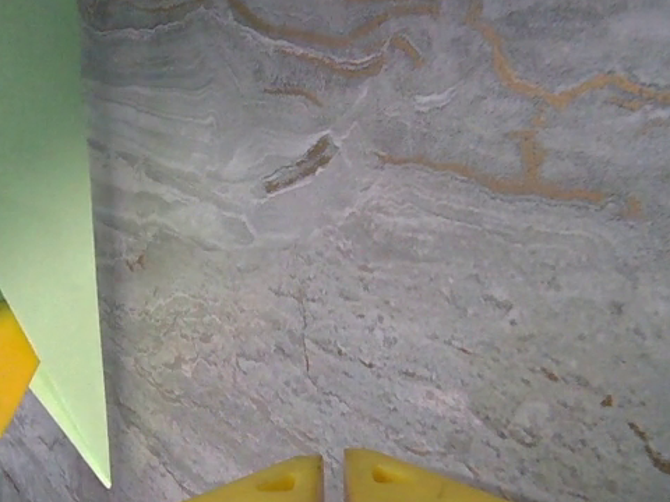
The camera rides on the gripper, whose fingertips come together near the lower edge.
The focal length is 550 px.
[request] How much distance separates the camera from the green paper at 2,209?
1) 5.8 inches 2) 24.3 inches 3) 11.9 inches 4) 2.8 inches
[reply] 1
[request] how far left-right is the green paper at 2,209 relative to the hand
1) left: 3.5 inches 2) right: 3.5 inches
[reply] 1
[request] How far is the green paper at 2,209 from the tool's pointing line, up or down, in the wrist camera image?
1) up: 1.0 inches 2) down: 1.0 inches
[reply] 1
